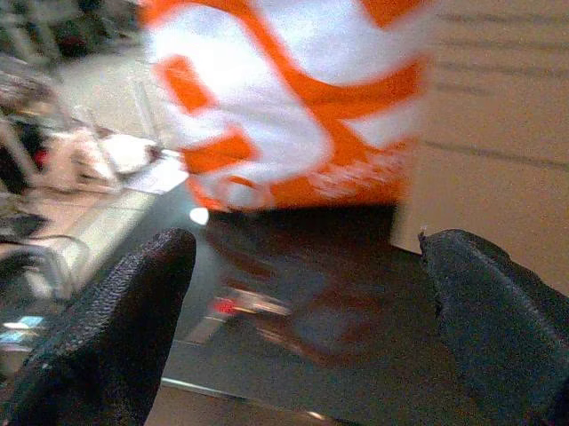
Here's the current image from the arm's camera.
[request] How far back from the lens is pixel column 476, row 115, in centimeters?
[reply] Maybe 25.5 cm.
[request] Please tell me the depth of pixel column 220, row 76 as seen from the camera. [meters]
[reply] The camera is 0.336 m from pixel column 220, row 76.
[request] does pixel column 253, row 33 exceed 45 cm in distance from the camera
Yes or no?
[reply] No
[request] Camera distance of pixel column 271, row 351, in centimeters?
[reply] The depth is 29.1 cm.
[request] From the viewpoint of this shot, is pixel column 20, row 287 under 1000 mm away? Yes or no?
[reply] Yes
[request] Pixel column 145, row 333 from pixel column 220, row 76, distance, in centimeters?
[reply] That's roughly 30.6 cm.
